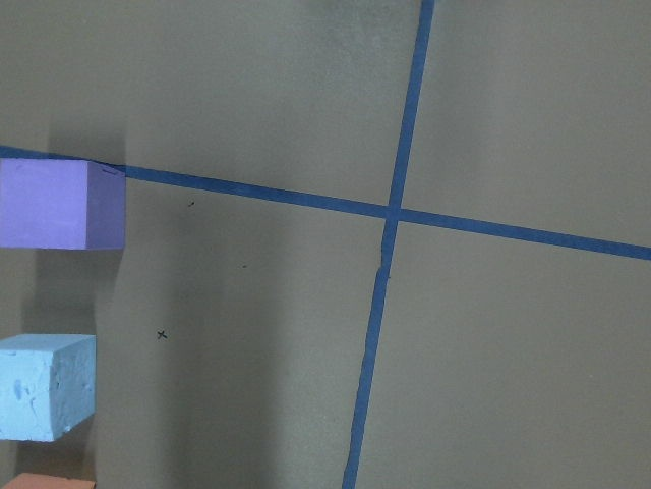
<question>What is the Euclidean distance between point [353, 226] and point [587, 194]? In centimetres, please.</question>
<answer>About 18.7 cm apart.</answer>
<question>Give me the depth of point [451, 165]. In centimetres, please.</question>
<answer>I'd estimate 37.2 cm.</answer>
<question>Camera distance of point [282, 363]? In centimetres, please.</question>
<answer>It's about 37.3 cm away.</answer>
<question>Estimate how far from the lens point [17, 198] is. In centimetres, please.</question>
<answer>Roughly 31.2 cm from the viewpoint.</answer>
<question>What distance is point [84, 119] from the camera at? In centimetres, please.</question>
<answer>Its depth is about 37.1 cm.</answer>
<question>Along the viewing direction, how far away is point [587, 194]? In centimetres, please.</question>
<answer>37.2 cm, roughly.</answer>
